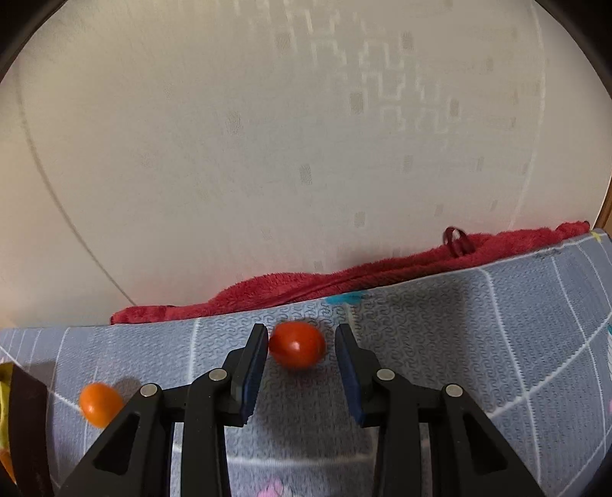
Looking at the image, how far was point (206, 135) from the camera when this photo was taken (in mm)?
104

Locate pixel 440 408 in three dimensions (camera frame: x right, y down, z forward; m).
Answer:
(0.047, 0.048, 0.058)

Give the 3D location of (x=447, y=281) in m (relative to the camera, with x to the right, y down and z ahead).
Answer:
(0.103, 0.010, 0.142)

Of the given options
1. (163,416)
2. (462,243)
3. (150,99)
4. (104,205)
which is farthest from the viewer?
(462,243)

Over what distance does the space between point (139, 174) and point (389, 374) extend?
0.546ft

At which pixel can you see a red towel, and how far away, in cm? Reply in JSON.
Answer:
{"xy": [344, 283], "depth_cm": 16.4}

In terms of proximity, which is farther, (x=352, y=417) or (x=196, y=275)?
(x=196, y=275)

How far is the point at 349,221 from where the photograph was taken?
5.95 inches

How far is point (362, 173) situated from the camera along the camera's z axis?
127 mm

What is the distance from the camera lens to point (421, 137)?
0.359ft

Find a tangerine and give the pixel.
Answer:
[100,403]

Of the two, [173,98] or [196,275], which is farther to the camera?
[196,275]

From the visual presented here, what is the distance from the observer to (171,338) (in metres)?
0.151

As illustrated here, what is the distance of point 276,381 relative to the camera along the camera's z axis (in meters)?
0.123

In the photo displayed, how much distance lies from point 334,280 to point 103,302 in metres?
0.253

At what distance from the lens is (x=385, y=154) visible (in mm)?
118

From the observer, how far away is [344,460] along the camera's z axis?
87 millimetres

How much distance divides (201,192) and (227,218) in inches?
0.94

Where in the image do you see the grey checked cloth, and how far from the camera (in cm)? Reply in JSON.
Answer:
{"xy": [478, 344], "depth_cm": 11.0}

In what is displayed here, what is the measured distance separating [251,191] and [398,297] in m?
0.113

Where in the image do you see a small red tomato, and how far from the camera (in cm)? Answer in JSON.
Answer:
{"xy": [296, 345], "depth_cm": 11.5}
